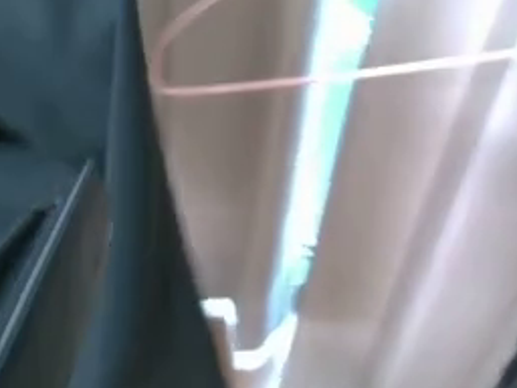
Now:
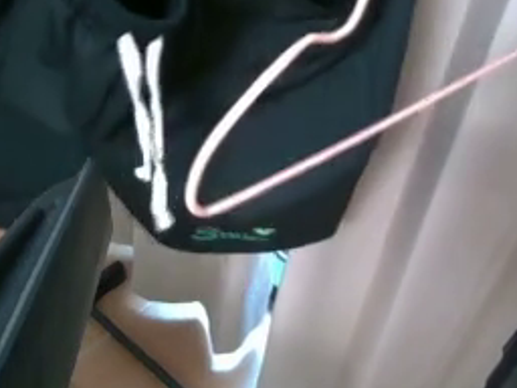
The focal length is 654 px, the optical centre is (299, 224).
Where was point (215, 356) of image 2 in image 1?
[237, 353]
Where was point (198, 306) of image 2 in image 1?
[227, 302]
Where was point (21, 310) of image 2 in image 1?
on the gripper
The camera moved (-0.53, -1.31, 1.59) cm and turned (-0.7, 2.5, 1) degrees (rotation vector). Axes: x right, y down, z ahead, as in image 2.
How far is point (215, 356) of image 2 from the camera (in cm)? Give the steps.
In image 1: (237, 353)
Lens distortion: small
Corrected for the turn = (237, 353) rotated by (0.7, -2.5, -1) degrees = (210, 347)
Parallax in y = 347 - 356 = -9 px, too small to triangulate
Estimated depth: about 138.3 cm
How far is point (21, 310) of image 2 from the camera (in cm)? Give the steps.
In image 1: it moves with the camera, so can't triangulate
Estimated depth: about 10.8 cm
